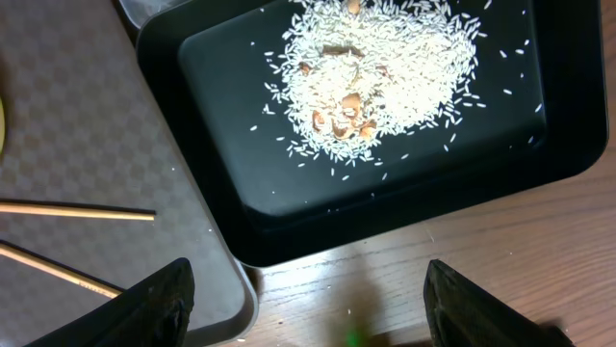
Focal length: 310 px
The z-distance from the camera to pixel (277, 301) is 30.3 cm.
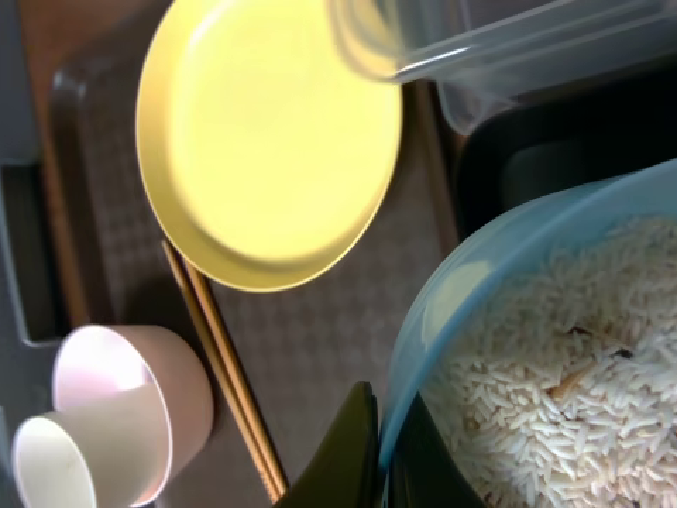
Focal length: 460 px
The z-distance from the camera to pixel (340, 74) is 24.2 cm.
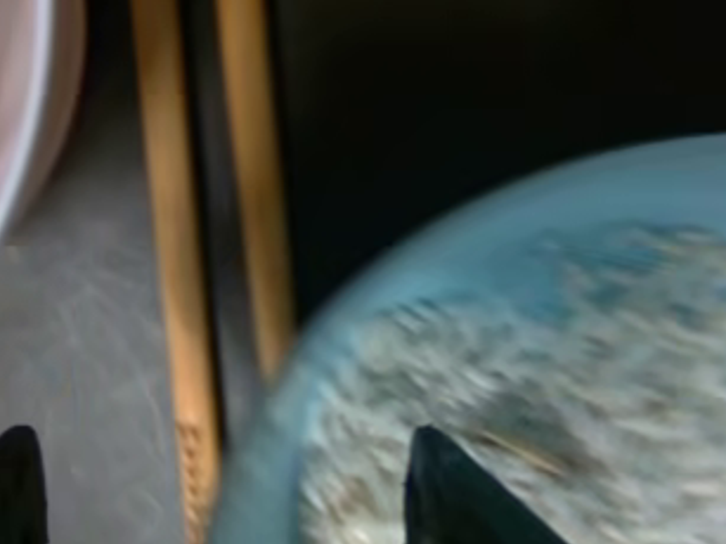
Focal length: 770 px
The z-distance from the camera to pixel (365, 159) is 13.2 cm.
